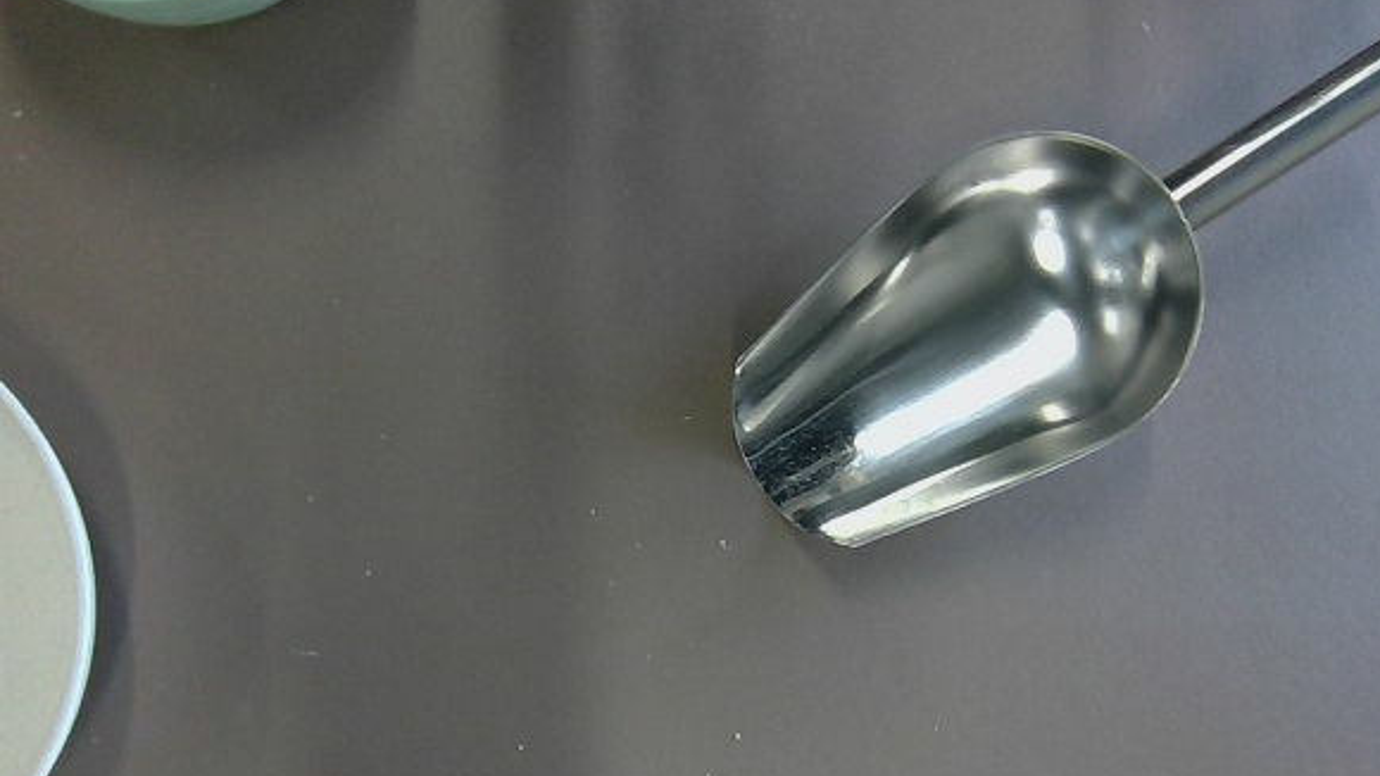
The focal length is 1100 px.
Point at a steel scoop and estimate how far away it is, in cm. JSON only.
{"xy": [1012, 315], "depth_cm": 34.0}
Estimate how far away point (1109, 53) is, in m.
0.370
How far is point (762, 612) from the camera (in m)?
0.361
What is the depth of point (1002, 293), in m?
0.339
